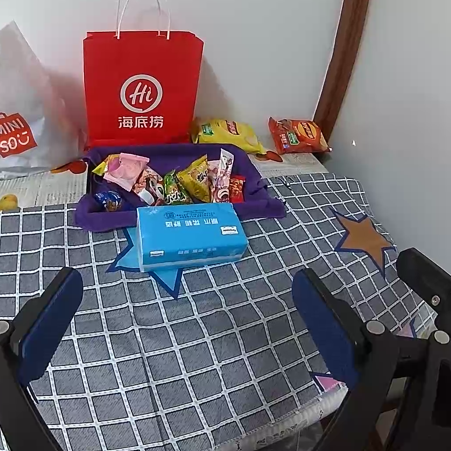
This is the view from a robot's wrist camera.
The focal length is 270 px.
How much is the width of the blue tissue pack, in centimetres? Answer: It measures about 9.3 centimeters.
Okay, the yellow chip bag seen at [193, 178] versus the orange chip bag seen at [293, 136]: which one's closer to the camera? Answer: Should be the yellow chip bag.
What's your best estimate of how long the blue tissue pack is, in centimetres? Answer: Around 15.5 centimeters, longest side.
